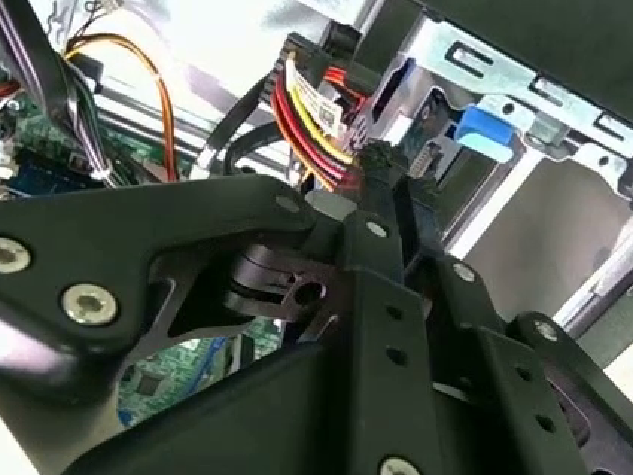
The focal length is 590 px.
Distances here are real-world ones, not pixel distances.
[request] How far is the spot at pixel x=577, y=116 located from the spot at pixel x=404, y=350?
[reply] 4.0 in
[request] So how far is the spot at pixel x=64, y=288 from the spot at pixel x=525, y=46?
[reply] 4.6 in
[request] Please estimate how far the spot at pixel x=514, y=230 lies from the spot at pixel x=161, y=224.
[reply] 8.8 in
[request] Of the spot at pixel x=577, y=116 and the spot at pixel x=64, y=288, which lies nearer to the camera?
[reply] The spot at pixel x=64, y=288
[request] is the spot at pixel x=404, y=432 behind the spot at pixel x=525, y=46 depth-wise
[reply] No
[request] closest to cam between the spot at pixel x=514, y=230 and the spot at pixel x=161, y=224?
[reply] The spot at pixel x=161, y=224
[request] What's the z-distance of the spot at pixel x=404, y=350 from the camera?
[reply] 3.3 in
